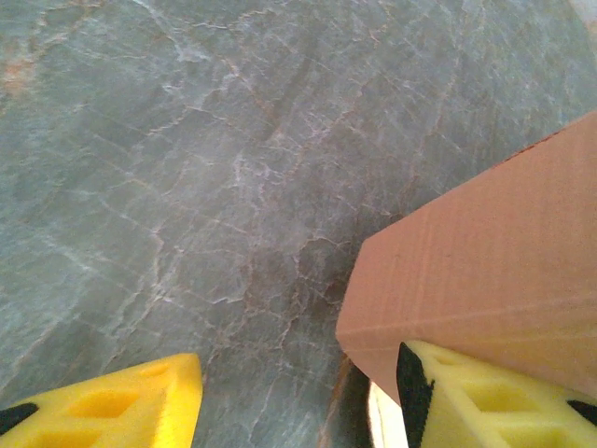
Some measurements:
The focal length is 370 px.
> How much greater is the camera distance to the spot at <97, 154> than to the paper box at <494, 252>? Measure in cm. Digits only.
4.9
> How much greater is the camera distance to the spot at <312, 226> than to the spot at <267, 425>? Measure in cm. Digits only.
3.4
> distance from camera to the spot at <239, 329>? Measure in cm. Digits only.
14.2
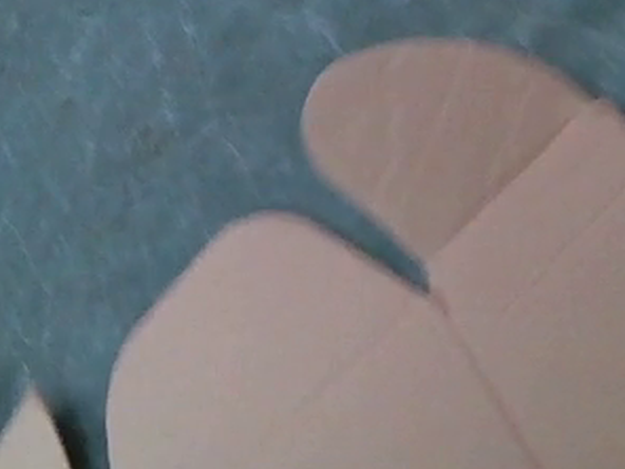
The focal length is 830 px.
> How much greater is the camera distance to the spot at <201, 396> than to the sheet at <528, 442>? Measure in cm. Digits only.
5.1
> distance from camera to the spot at <302, 79>? Measure in cm. Digits only.
15.5
